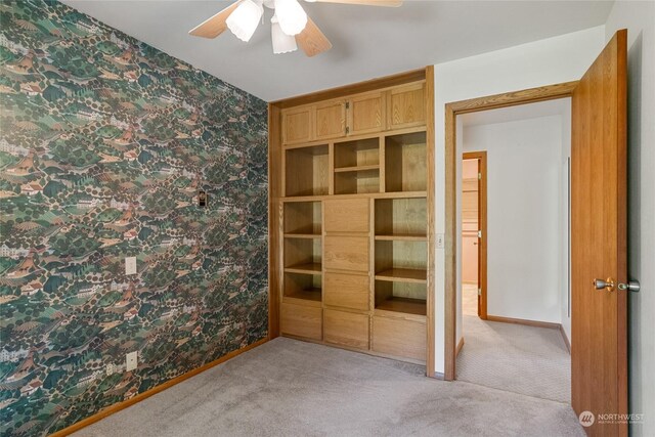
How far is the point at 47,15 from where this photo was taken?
1.87m

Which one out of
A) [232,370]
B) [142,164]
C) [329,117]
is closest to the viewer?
[142,164]

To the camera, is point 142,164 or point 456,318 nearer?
point 142,164

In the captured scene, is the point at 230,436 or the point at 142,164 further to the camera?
the point at 142,164

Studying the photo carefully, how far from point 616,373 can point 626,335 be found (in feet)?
0.59

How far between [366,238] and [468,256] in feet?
13.0

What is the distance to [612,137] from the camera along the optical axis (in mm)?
1531

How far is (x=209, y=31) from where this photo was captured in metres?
1.74

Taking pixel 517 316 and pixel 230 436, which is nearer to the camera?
pixel 230 436

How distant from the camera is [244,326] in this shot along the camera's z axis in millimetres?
3213

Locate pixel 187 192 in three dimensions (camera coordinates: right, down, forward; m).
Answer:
(-1.11, -0.20, 2.65)

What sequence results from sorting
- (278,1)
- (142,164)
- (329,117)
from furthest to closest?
(329,117)
(142,164)
(278,1)

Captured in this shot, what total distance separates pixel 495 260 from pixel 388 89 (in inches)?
100

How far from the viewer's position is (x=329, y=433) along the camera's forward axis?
1970 millimetres

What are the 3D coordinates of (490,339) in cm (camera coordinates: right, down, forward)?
(172, 127, 351)

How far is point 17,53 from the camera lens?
1757mm

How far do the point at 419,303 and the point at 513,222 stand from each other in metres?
1.74

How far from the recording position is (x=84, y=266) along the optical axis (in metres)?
2.02

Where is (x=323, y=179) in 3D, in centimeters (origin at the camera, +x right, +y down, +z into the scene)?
(-4, -45, 389)

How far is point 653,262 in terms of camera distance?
4.44ft

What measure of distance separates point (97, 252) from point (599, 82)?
9.87 ft

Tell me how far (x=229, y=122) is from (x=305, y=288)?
2.00m

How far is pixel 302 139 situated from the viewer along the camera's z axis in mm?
3516
